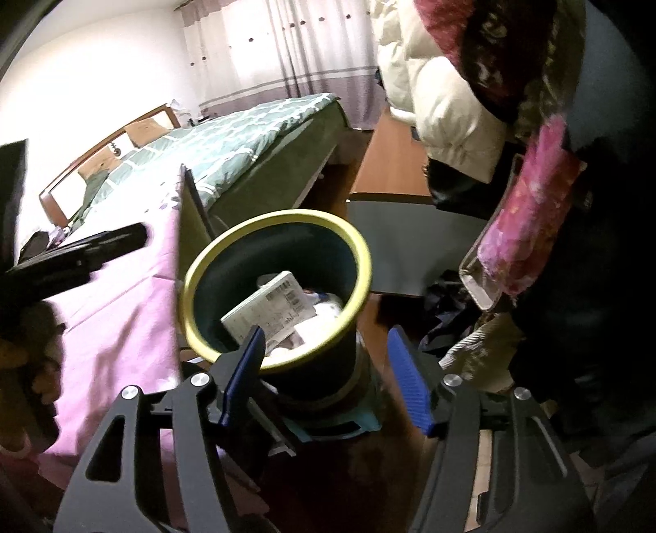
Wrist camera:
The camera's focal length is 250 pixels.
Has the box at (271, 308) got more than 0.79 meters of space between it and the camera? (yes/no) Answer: No.
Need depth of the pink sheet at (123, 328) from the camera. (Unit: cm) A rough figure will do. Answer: 19 centimeters.
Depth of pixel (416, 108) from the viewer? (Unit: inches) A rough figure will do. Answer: 9 inches.
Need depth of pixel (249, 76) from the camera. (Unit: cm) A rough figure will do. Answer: 236 centimeters.
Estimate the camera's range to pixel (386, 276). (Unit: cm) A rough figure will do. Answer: 77 centimeters.
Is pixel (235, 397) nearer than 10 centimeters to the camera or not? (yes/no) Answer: Yes.
